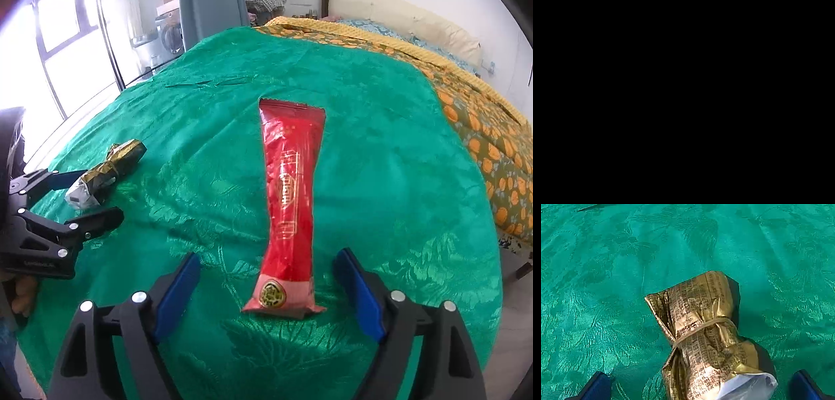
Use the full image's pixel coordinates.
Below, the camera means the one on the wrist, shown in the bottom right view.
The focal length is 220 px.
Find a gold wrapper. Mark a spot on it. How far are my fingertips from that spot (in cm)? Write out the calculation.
Where the fingertips would meet: at (700, 372), depth ≈ 13.1 cm
Gold wrapper: at (706, 334), depth ≈ 9.7 cm
Forward = object depth - fingertip depth = 9.7 - 13.1 = -3.4 cm
Right of the fingertips ≈ 0.2 cm
Down from the fingertips ≈ -2.7 cm
Straight-line distance = sqrt(forward^2 + right^2 + down^2) = sqrt((-3.4)^2 + 0.2^2 + (-2.7)^2) = 4.3 cm
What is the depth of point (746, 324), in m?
0.128
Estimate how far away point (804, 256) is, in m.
0.168
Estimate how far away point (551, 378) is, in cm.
10.6
